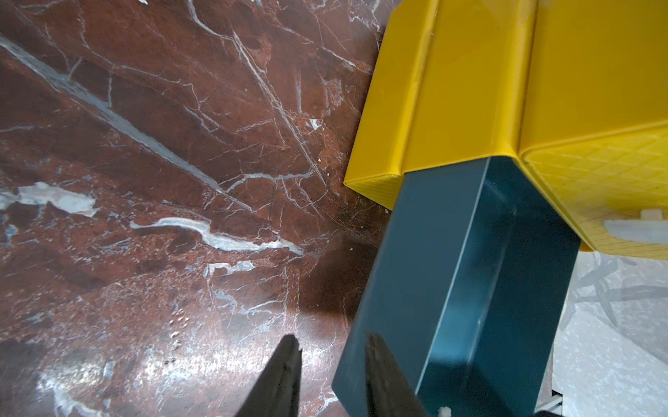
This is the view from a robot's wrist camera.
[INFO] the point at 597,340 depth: 58.8 cm.
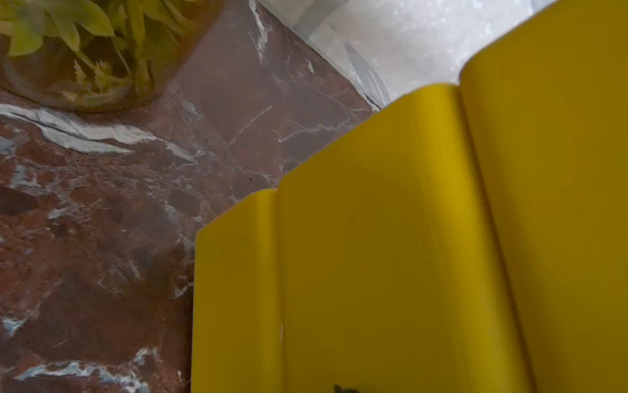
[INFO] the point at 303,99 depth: 31.4 cm.
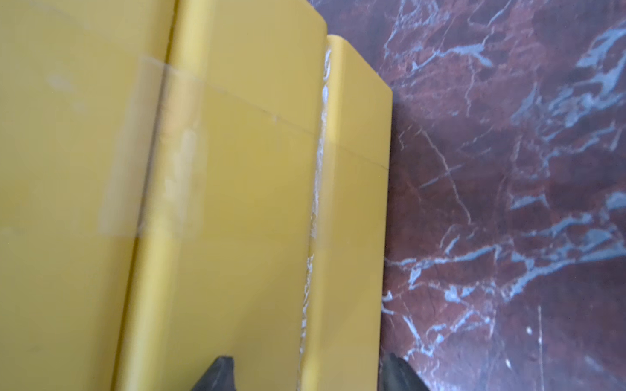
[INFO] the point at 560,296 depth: 13.5 cm.
